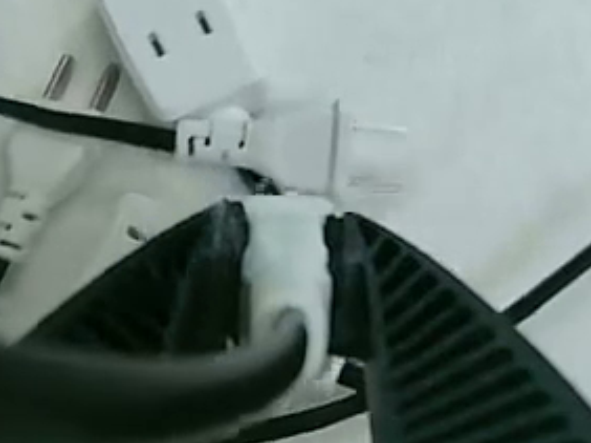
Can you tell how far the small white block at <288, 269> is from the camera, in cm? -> 12.8 cm
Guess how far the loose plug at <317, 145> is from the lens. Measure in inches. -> 8.5 in
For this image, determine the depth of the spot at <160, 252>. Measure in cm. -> 12.4 cm
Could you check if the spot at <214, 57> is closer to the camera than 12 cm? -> nope
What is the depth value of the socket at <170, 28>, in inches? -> 8.7 in
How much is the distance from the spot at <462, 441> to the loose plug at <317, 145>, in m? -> 0.128 m
